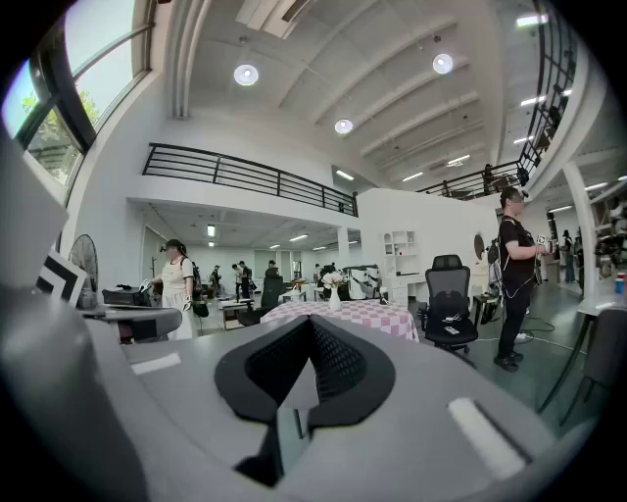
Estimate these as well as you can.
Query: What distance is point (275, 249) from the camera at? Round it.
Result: 684 centimetres.
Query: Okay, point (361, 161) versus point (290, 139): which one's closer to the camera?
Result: The closer one is point (290, 139).
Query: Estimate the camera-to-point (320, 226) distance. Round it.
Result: Depth: 501 centimetres.
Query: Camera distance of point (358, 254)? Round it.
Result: About 573 centimetres from the camera.
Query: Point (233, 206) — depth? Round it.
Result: I'd estimate 272 centimetres.
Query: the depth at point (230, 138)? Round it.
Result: About 304 centimetres.
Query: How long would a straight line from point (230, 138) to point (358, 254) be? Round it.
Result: About 569 centimetres apart.
